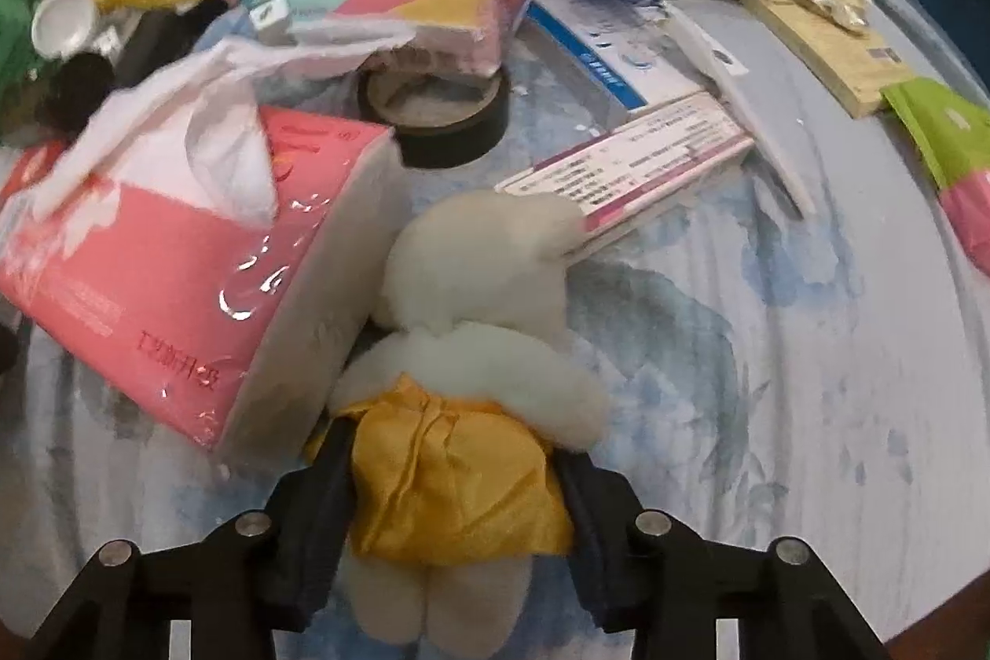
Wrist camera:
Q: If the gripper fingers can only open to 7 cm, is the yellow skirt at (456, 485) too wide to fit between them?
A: no
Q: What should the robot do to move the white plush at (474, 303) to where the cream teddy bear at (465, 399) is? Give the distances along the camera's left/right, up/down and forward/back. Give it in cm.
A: 0.2 cm left, 2.0 cm down, 0.8 cm back
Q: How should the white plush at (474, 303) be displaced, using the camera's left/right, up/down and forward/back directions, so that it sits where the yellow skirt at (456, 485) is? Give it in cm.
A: 0.4 cm left, 3.5 cm down, 2.1 cm back
